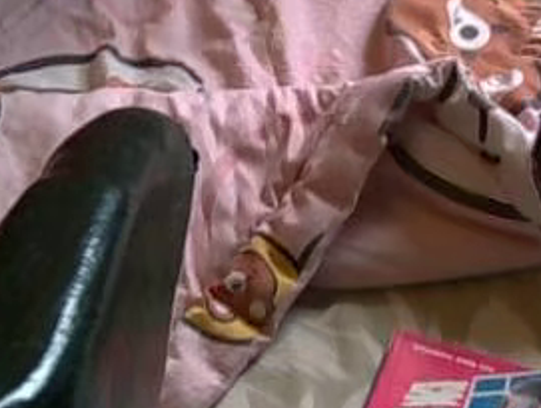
(1) I'd like the distance from the camera to the spot at column 386, row 319. Answer in cm. A rough figure will do.
Solution: About 48 centimeters from the camera.
(2) I'd like the distance from the camera to the spot at column 276, row 123. Answer in cm. A rough figure will do.
Solution: About 52 centimeters from the camera.
(3) I'd like the distance from the camera to the spot at column 232, row 325. Answer in cm. A rough figure will do.
Solution: About 46 centimeters from the camera.
(4) I'd like the distance from the camera to the spot at column 402, row 231. Answer in cm. A rough figure will do.
Solution: About 49 centimeters from the camera.
